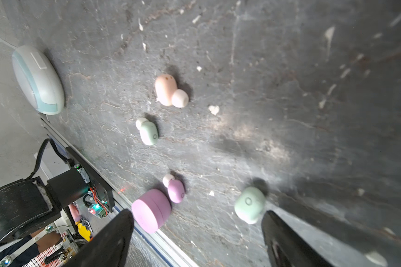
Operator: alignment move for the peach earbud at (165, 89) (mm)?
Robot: left: 22 millimetres, up: 61 millimetres
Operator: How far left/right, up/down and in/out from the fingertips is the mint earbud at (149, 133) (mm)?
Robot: left: 43 millimetres, up: 20 millimetres, forward: 65 millimetres
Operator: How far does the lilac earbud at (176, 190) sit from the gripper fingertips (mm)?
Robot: 58 millimetres
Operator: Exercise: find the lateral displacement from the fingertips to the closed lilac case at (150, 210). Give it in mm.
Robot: left: 50 millimetres
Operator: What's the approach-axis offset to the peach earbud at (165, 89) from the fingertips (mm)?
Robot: 48 millimetres
